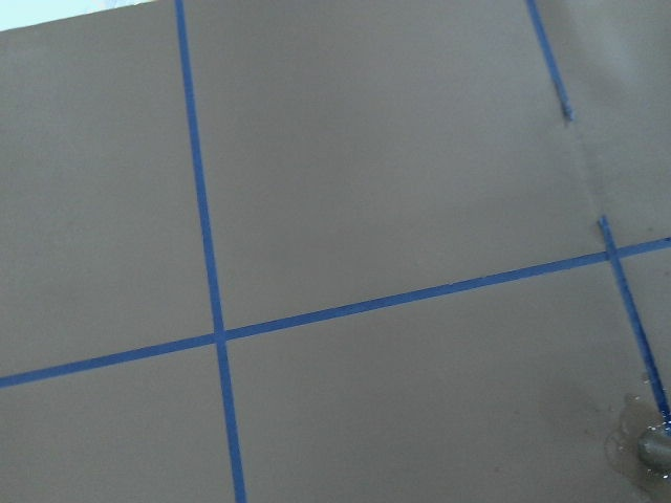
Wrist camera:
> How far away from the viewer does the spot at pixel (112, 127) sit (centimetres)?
54 centimetres.
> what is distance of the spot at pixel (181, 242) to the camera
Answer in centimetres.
51 centimetres.
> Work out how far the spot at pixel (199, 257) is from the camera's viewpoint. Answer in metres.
0.50 metres.
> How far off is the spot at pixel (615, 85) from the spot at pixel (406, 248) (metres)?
0.30 metres.
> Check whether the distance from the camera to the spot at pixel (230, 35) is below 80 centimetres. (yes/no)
Yes.
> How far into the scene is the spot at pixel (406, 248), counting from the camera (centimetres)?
50 centimetres.
